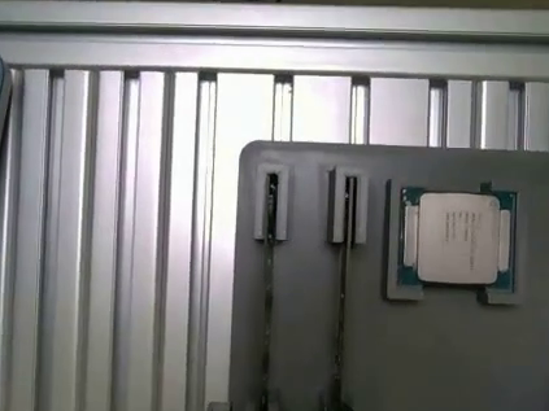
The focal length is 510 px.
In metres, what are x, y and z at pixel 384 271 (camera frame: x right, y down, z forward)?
(0.053, 0.032, 0.249)

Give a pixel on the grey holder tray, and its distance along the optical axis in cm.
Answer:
(436,363), 25.2 cm

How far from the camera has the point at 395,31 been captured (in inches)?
10.48

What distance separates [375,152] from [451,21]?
78 millimetres

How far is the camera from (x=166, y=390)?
250 mm

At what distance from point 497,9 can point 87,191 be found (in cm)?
22.9

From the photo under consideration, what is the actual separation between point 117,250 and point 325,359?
117 mm

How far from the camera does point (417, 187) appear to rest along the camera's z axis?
0.831 ft

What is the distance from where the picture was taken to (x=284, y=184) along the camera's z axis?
23.3 cm

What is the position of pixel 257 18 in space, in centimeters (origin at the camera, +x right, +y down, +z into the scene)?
(-0.9, -9.5, 26.3)

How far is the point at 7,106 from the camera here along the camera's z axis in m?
0.242

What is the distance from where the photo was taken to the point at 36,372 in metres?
0.246

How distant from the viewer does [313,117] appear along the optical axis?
0.262m

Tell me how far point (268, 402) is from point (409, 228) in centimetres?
10.5

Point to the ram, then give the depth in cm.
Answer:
(341, 311), 24.8 cm

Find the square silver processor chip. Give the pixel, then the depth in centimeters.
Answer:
(458, 240), 24.4 centimeters

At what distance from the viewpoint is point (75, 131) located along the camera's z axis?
0.256 metres
